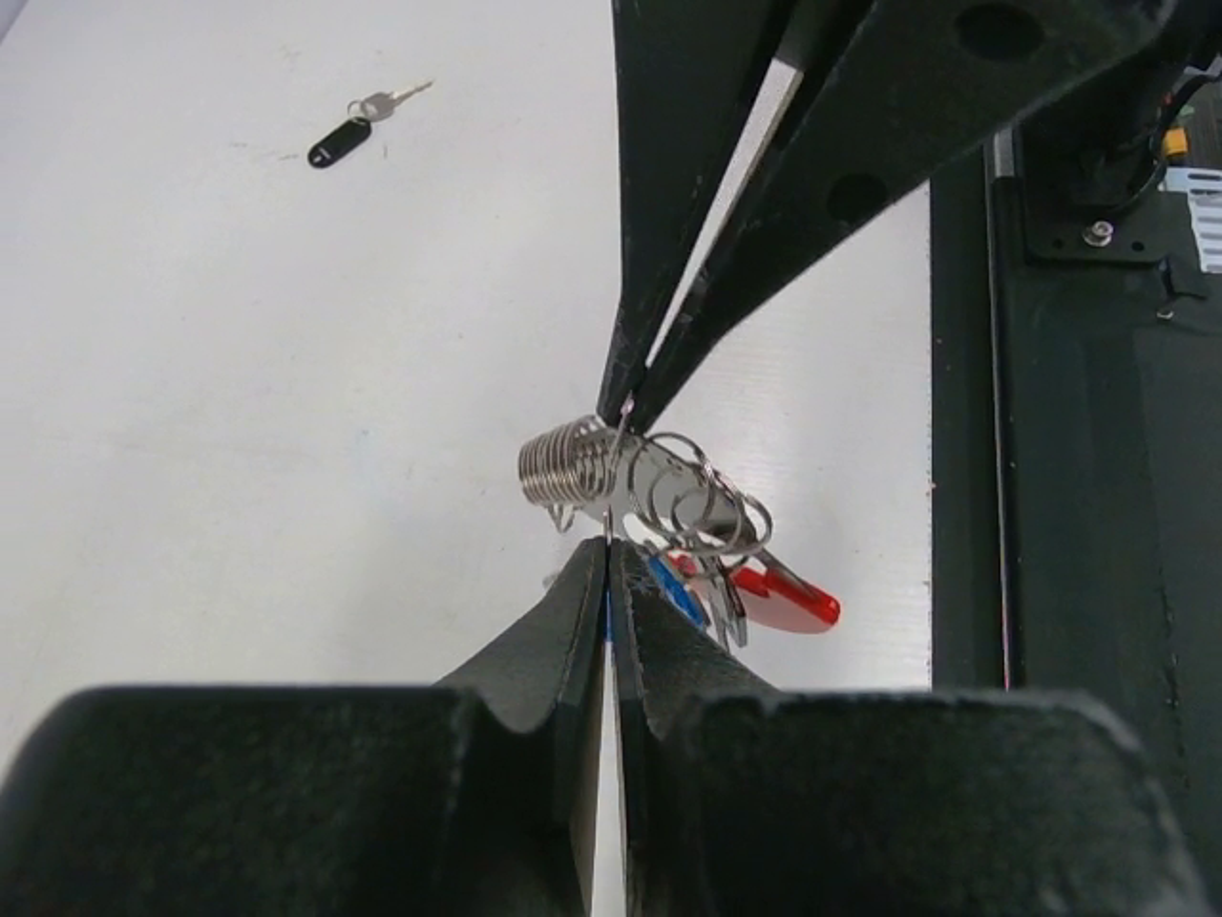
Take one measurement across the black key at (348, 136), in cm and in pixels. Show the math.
Real span ≈ 4.7 cm
Edge pixels: (312, 163), (369, 121)
Span in the image = √((369 − 312)² + (163 − 121)²) = 71 px
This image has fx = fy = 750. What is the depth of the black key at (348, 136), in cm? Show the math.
Depth = focal length × real span / span in the image = 750 × 4.7 / 71 = 49.6 cm
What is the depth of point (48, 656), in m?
0.382
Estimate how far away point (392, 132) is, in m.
0.499
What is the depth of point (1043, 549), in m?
0.346
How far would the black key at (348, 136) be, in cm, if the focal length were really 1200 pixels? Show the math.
Depth = focal length × real span / span in the image = 1200 × 4.7 / 71 = 79.4 cm
